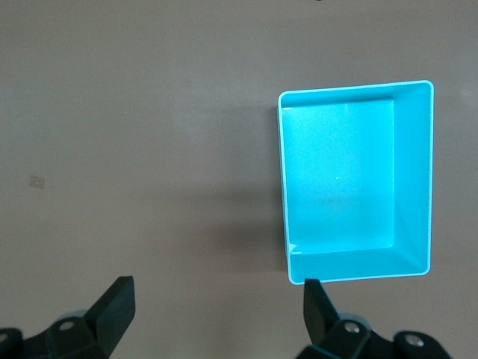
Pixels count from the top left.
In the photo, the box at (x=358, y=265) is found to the right of the gripper.
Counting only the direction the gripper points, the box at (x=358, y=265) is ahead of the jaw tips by 35 centimetres.
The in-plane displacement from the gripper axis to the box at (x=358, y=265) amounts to 23 centimetres right and 14 centimetres down.
